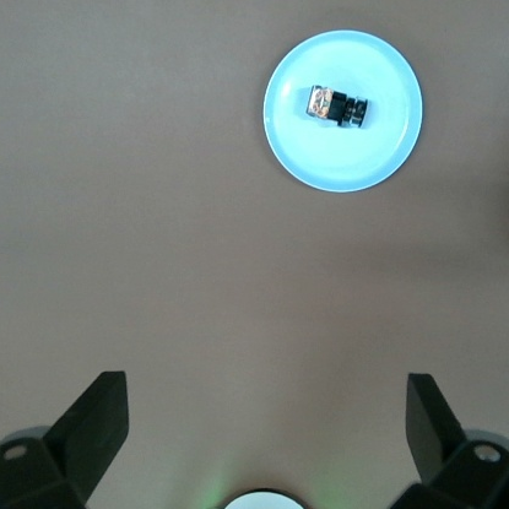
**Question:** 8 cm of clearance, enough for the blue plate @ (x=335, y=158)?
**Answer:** No

